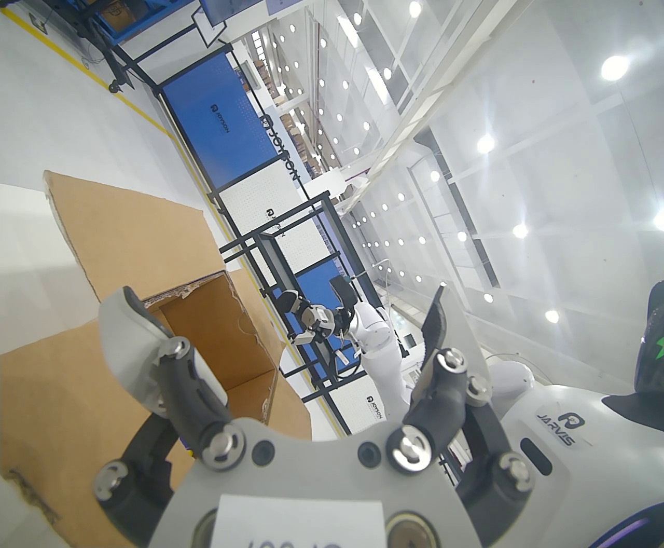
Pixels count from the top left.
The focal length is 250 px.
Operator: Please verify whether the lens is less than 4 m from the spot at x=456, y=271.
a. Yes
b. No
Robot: b. No
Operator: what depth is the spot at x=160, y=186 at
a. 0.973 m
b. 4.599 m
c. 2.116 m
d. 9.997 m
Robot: c. 2.116 m
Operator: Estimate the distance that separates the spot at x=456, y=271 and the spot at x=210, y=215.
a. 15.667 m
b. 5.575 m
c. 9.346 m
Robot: b. 5.575 m
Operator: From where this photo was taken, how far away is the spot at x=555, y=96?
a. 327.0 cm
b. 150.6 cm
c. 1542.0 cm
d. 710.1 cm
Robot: a. 327.0 cm
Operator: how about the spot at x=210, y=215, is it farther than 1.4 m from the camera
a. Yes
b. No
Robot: a. Yes
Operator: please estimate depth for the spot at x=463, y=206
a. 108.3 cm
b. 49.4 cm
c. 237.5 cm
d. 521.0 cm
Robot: d. 521.0 cm
